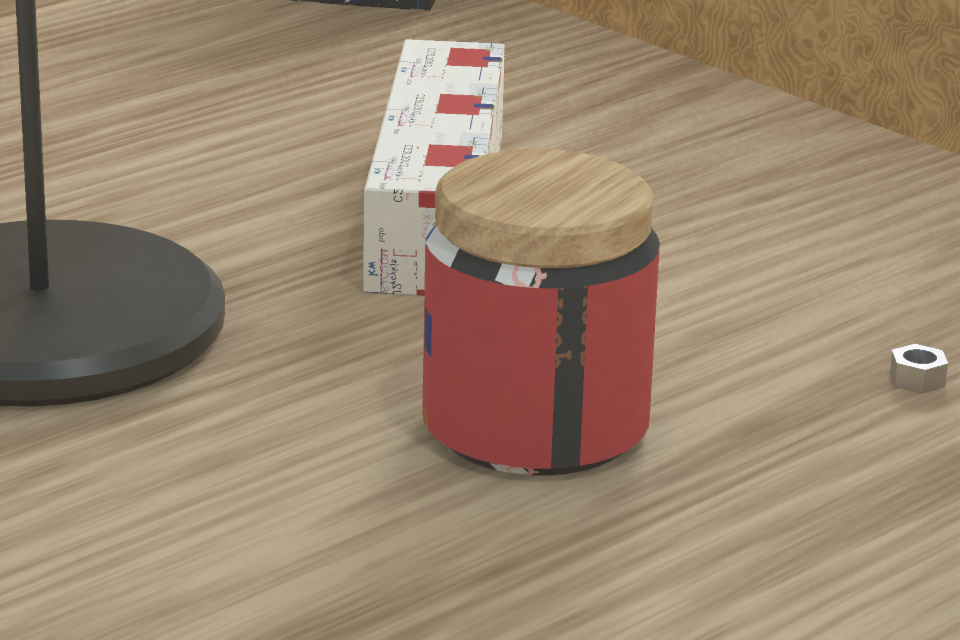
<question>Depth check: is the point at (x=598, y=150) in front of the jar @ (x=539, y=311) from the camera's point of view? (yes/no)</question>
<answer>No.</answer>
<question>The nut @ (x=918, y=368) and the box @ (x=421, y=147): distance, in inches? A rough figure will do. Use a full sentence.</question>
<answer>From the nut @ (x=918, y=368) to the box @ (x=421, y=147) it is 9 inches.</answer>
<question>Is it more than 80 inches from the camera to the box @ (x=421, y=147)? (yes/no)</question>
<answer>No.</answer>
